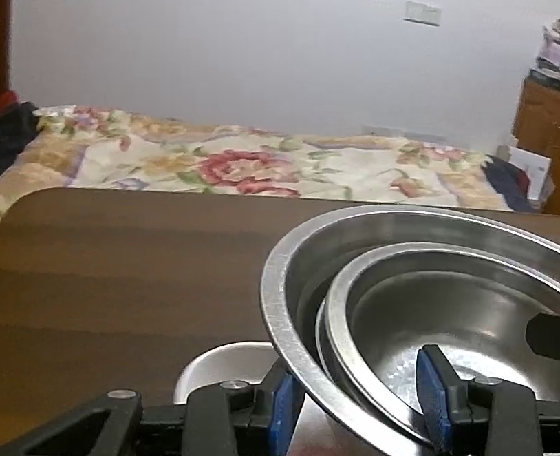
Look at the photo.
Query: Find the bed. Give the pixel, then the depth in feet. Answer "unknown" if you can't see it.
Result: (251, 164), 4.5ft
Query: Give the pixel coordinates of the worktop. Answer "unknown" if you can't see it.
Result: (100, 288)
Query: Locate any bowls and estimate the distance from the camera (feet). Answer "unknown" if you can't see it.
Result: (450, 308), 0.7ft
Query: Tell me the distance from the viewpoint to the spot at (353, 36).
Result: 7.1ft
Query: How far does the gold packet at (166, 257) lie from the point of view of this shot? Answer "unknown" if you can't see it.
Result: unknown
